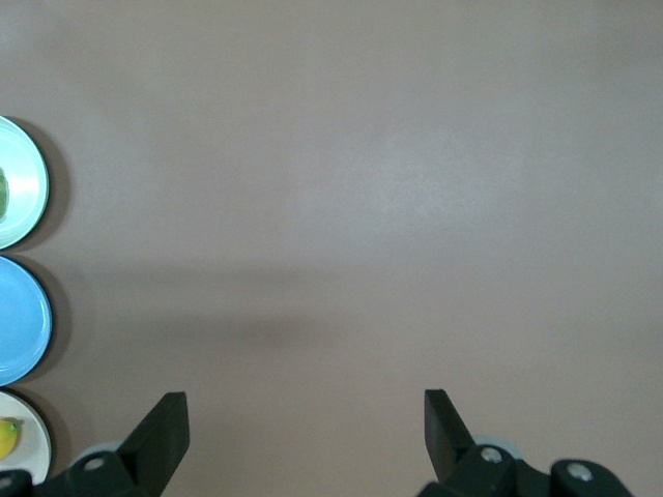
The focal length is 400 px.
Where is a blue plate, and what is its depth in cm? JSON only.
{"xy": [26, 321], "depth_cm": 58.3}
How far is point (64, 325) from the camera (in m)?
0.60
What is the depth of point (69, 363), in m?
0.60
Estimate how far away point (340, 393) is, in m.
0.60
